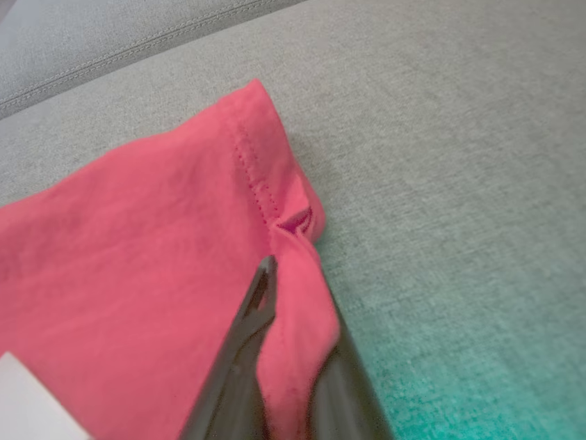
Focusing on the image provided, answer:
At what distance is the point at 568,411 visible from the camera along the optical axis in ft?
0.234

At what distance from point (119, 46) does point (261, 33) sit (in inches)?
9.20

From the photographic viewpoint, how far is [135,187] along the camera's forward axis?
11.2 cm

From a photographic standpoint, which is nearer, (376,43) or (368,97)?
(368,97)

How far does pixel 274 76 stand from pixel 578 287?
0.497 feet

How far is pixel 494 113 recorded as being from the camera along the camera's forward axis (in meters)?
0.132

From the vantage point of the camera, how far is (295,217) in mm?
100

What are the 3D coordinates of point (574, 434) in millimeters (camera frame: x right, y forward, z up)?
(60, 69, -45)

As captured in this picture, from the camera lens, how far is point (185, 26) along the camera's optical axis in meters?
0.376

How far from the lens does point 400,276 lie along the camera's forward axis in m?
0.097

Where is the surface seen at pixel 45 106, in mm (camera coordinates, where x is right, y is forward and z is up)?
(-166, 226, 77)

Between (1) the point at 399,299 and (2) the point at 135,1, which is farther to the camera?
(2) the point at 135,1

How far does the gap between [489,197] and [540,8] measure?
0.141m

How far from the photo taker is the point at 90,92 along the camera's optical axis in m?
0.221

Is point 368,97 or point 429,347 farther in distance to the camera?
point 368,97

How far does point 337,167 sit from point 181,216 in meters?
0.058

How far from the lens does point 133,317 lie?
3.65 inches

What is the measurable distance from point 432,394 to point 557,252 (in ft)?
0.176

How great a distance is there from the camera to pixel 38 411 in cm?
8.1

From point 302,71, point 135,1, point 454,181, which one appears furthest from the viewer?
point 135,1

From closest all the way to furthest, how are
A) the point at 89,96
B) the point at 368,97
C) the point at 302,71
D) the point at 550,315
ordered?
the point at 550,315 → the point at 368,97 → the point at 302,71 → the point at 89,96

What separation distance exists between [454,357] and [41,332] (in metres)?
0.113

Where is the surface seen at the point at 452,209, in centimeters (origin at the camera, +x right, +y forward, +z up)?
(4.9, 10.7, 0.3)
